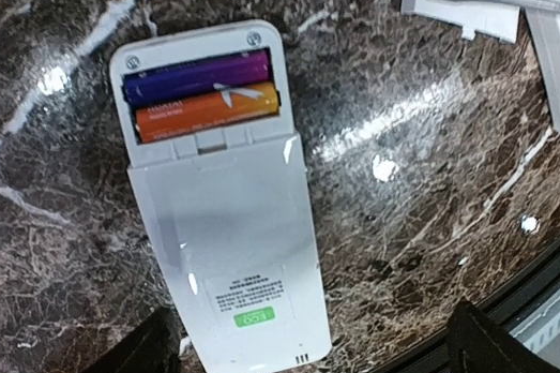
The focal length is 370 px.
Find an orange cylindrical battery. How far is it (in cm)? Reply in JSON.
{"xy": [177, 118], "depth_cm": 10.2}
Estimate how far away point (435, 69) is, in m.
0.14
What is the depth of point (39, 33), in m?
0.10
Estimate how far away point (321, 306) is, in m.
0.13
